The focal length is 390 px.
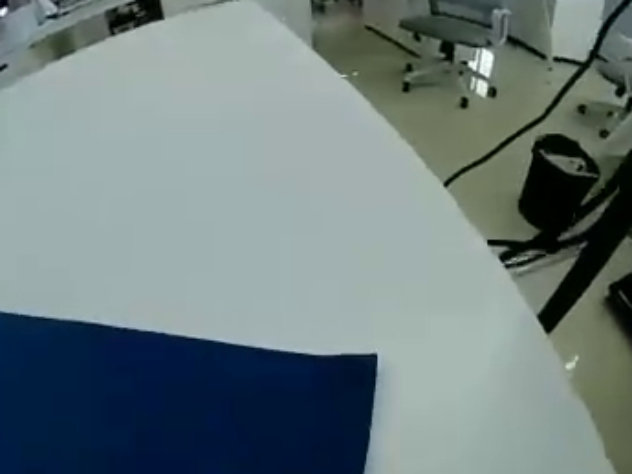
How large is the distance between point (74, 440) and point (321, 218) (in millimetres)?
168

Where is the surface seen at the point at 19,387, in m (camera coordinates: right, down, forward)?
(-0.152, 0.068, 0.143)

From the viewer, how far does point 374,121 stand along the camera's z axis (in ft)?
0.958

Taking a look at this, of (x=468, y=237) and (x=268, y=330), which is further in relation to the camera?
(x=468, y=237)

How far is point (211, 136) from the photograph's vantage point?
29.1 cm

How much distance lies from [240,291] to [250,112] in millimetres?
192

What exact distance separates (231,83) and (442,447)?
369mm

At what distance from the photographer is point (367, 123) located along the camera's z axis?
0.951 feet

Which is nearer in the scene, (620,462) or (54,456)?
(54,456)

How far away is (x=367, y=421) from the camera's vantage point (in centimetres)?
13.2

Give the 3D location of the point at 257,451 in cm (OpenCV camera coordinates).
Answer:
(-2.2, 7.8, 12.5)

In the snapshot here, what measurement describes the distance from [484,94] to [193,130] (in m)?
2.287

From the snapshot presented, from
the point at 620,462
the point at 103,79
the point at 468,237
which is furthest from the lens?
the point at 620,462

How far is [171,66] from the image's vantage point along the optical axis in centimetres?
44.9

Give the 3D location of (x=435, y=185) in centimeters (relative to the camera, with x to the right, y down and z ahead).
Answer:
(7.3, -3.4, 23.1)

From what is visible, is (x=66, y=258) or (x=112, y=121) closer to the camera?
(x=66, y=258)

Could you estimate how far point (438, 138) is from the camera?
171.6 cm

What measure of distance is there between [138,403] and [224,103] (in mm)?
277

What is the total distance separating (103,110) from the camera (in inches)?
14.81

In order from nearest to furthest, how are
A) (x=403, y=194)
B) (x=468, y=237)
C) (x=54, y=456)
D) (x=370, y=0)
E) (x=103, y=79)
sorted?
(x=54, y=456)
(x=468, y=237)
(x=403, y=194)
(x=103, y=79)
(x=370, y=0)

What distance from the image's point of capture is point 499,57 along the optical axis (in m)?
2.711

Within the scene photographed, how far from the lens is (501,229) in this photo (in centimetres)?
129.0

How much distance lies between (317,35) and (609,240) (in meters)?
3.237
